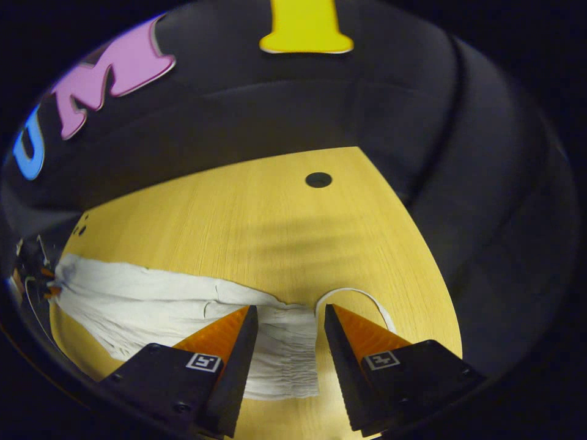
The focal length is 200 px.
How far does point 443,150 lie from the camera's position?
36.3 cm

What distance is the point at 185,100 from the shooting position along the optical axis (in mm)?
248

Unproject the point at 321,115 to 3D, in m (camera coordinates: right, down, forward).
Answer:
(0.059, -0.240, 0.340)

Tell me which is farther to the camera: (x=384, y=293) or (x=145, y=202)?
(x=145, y=202)

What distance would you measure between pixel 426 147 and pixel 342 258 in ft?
1.33

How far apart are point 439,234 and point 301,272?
1.530ft

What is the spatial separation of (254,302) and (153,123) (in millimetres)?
407

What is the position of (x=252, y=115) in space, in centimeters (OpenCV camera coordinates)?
(-7.5, -22.7, 31.8)

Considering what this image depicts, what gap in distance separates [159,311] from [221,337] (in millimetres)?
226

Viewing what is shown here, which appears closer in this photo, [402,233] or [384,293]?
[384,293]

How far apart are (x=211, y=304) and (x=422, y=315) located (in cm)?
29.5

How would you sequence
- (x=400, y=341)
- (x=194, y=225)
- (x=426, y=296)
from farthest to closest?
1. (x=194, y=225)
2. (x=426, y=296)
3. (x=400, y=341)

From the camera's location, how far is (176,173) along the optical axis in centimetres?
40.5

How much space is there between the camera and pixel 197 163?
39.6cm

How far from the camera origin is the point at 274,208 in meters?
0.36

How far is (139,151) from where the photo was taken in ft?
1.01

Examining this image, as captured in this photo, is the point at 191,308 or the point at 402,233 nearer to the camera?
the point at 191,308

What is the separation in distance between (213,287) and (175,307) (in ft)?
0.25

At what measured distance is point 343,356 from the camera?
0.244 ft

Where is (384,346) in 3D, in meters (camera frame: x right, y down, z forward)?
(0.049, 0.076, 0.075)

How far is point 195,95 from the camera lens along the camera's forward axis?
0.25m

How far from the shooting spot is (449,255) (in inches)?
17.35

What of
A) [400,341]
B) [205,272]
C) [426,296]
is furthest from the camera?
[205,272]
